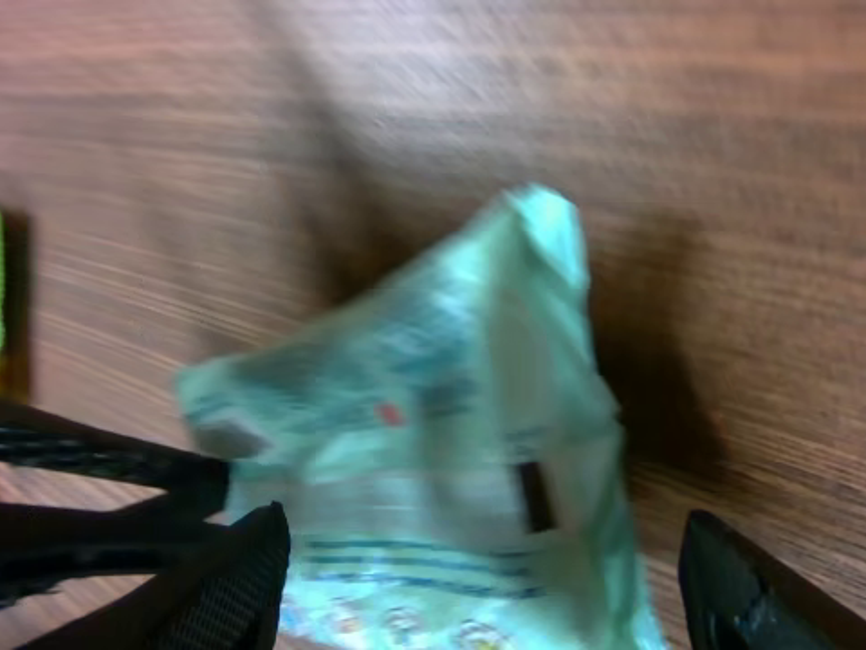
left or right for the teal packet left
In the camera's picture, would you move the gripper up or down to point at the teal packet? up
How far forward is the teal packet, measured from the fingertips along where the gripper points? 1.7 centimetres
